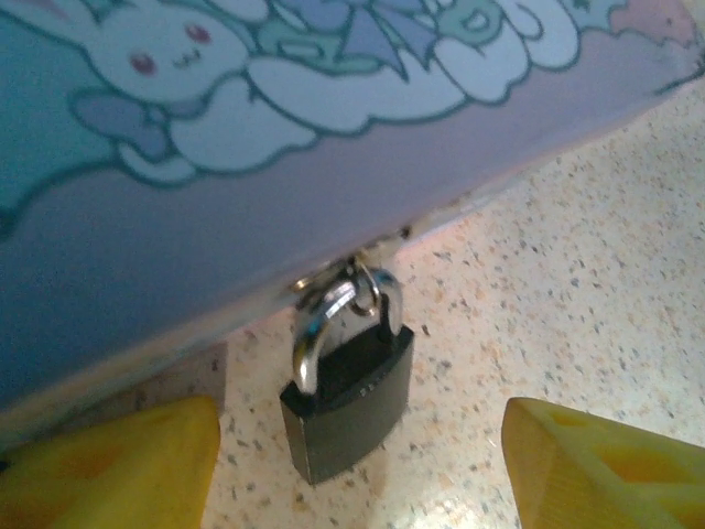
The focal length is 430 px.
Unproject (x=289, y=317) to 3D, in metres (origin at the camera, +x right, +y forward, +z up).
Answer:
(-0.017, 0.112, -0.014)

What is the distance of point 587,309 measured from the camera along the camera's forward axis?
159 mm

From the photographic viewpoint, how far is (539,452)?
0.076 meters

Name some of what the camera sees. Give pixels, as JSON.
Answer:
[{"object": "padlock", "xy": [347, 402]}]

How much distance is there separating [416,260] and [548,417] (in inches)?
2.57

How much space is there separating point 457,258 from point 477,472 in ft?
0.211

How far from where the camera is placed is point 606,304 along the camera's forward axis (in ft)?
0.538

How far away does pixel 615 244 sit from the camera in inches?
7.02

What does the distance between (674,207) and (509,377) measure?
0.144 m

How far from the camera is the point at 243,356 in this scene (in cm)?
10.5

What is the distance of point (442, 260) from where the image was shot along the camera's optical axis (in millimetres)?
139

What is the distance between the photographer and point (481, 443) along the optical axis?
0.123 metres

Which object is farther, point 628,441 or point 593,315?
point 593,315

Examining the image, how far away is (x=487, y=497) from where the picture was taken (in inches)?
4.68

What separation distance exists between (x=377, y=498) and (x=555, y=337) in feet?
0.273

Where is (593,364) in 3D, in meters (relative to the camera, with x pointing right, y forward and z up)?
(0.086, 0.151, -0.036)

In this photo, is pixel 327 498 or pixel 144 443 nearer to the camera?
pixel 144 443

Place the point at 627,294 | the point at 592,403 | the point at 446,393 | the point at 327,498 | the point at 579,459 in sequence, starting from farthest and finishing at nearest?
1. the point at 627,294
2. the point at 592,403
3. the point at 446,393
4. the point at 327,498
5. the point at 579,459
